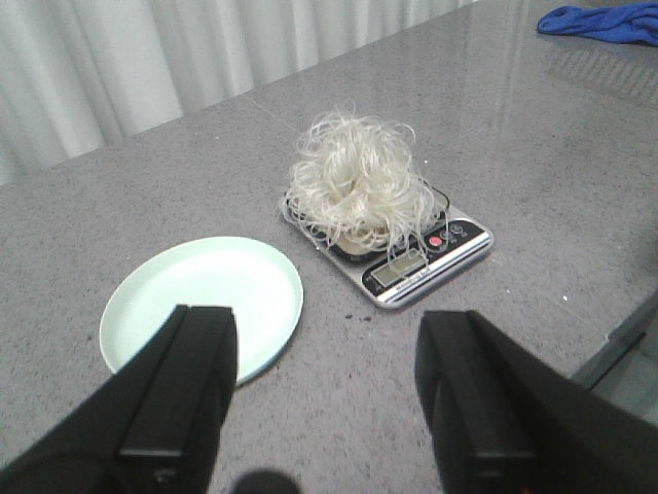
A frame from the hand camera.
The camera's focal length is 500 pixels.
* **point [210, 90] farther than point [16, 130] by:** 4.5 inches
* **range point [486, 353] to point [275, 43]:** 32.4 inches
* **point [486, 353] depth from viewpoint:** 3.8 inches
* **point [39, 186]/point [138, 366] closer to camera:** point [138, 366]
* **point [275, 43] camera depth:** 33.2 inches
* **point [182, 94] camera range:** 30.9 inches
